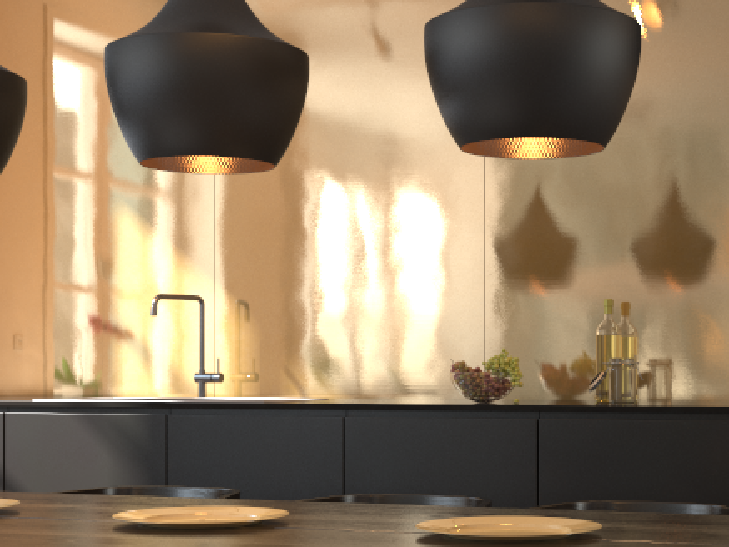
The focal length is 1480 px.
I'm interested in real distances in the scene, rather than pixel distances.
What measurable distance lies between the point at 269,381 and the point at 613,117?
9.69 feet

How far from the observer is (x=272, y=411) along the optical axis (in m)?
4.69

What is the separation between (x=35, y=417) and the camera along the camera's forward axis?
5.03 metres

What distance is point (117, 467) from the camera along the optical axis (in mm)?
4890

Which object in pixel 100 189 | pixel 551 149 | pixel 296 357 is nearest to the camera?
pixel 551 149

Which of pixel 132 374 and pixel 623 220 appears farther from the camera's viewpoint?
pixel 132 374

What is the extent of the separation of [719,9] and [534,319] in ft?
3.96

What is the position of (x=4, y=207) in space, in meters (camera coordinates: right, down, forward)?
(-1.41, -0.25, 6.00)

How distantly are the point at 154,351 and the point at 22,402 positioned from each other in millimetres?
730

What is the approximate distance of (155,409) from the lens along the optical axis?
16.0ft

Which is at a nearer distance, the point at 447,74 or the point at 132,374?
the point at 447,74

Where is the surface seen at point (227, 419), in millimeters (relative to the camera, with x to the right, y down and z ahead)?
(-432, 466, 4731)

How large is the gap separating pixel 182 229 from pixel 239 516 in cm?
264

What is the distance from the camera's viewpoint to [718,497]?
4.07 metres

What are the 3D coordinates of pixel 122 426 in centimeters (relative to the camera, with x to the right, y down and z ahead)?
(-79, 50, 489)

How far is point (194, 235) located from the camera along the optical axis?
222 inches

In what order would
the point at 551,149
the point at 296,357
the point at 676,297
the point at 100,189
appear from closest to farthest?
the point at 551,149
the point at 676,297
the point at 296,357
the point at 100,189

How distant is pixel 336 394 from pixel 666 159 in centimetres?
145

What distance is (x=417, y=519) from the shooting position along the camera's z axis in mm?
3068

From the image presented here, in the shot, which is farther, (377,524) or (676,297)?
(676,297)

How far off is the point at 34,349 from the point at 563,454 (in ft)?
8.17

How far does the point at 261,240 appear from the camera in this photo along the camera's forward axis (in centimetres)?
552

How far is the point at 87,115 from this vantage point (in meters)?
5.86
